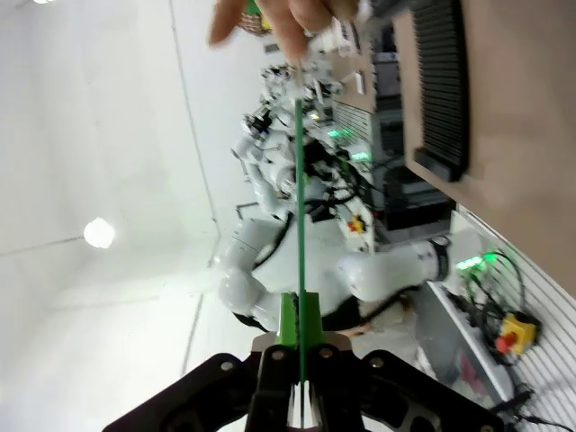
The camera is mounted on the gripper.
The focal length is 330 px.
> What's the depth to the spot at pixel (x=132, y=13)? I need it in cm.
395.9
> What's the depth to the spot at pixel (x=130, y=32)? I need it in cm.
409.5
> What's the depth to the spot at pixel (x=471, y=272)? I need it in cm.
78.1
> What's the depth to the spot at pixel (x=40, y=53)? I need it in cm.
380.6
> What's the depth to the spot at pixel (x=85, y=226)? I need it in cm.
525.5
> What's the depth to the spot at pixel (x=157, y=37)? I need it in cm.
422.6
